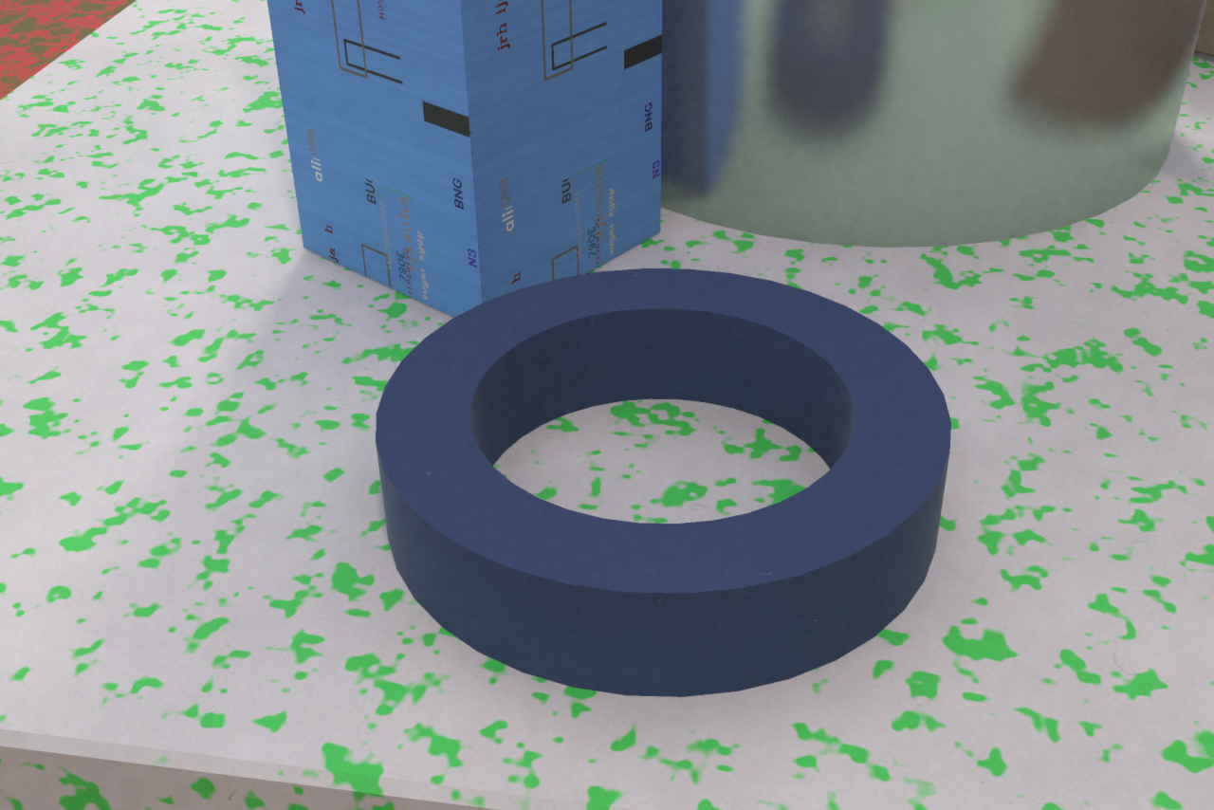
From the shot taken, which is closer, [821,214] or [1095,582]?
[1095,582]

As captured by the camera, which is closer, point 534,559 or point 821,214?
point 534,559

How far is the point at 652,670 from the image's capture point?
24.9cm

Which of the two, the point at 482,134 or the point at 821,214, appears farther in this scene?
the point at 821,214

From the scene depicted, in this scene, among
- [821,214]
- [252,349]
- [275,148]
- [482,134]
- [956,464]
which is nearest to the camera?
[956,464]

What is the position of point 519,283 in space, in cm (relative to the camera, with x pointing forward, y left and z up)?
(35.9, 2.2, 3.0)

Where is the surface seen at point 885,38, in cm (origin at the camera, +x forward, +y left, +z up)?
(35.7, -6.9, 9.1)

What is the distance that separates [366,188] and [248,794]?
16.9 cm

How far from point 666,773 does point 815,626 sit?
0.122 feet

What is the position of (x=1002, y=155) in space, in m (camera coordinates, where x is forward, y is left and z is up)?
(0.377, -0.104, 0.066)

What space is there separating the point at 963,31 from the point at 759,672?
0.184 metres

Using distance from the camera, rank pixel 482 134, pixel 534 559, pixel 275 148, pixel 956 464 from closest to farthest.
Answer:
pixel 534 559 → pixel 956 464 → pixel 482 134 → pixel 275 148

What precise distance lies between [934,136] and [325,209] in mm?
160

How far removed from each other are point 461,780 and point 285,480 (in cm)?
9.4

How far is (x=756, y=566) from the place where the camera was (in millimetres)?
244

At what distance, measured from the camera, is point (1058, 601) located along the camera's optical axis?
10.68 inches

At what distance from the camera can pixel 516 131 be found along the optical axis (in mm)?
338

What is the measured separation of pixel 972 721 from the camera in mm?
246

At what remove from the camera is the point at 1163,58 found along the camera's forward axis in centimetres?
38.9

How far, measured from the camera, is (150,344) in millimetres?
354

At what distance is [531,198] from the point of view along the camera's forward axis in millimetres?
351

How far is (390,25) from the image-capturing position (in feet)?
1.077

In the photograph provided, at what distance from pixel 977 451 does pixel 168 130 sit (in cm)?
28.8
